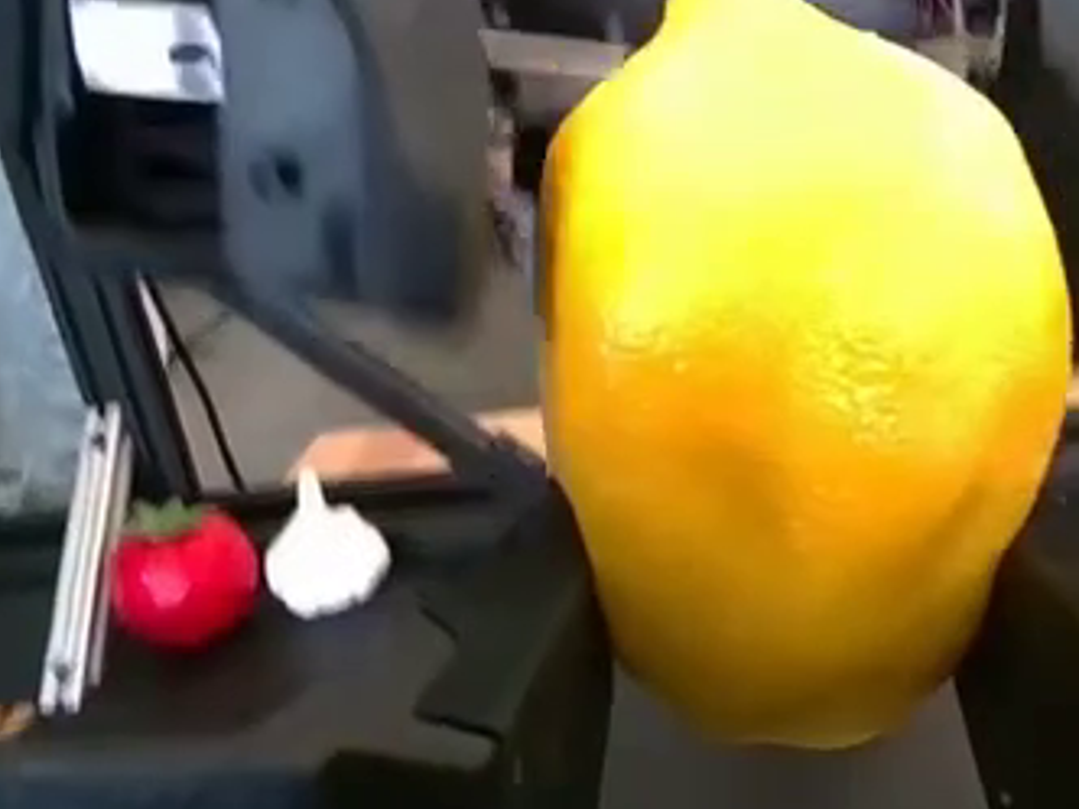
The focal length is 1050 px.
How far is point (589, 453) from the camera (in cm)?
8.9
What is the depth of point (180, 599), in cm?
50.1
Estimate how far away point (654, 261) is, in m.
0.084
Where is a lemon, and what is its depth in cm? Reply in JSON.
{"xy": [804, 294], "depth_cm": 8.2}
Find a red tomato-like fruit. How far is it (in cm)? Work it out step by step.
Pixel: (183, 566)
Edge pixels: (185, 508), (185, 648)
Apparent size = 648 − 508 = 140 px
Actual size ≈ 6.8 cm
Depth = focal length × actual size / apparent size = 1050 × 6.8 / 140 = 51.0 cm
